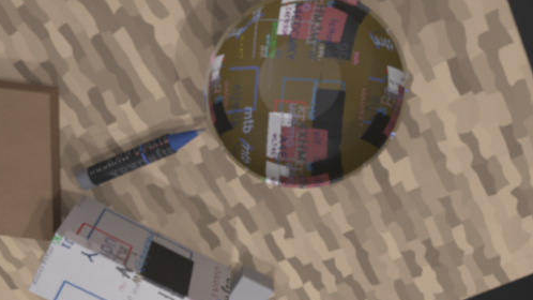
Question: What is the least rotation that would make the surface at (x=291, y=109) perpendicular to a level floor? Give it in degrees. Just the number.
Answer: 90

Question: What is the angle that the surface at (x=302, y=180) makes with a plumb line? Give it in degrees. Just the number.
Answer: 10

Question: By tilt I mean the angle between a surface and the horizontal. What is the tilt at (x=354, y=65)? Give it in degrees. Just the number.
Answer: 29

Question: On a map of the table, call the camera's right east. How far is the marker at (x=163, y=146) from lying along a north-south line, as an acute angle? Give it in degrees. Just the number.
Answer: 71

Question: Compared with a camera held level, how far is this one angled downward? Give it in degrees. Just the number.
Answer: 69

